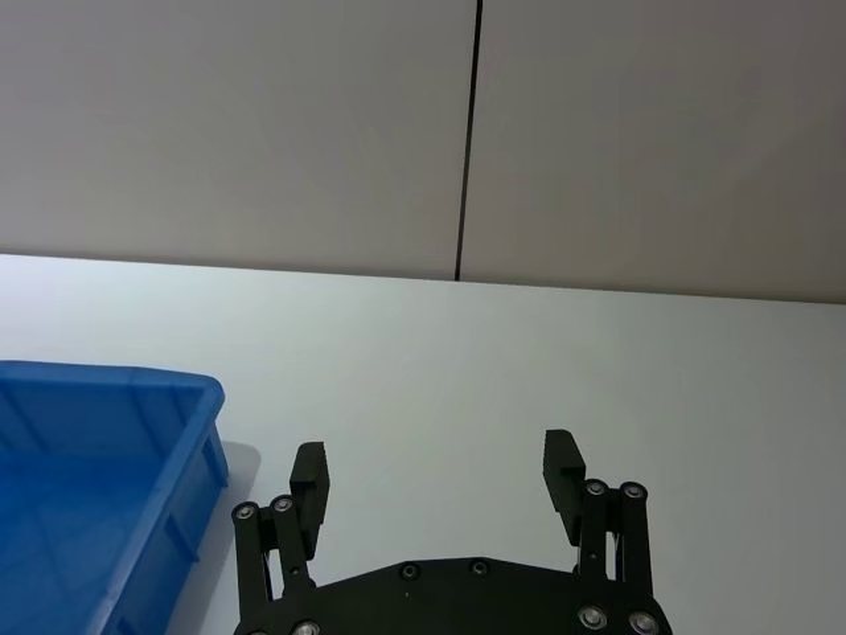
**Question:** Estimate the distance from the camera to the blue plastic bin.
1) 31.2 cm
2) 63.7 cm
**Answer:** 1

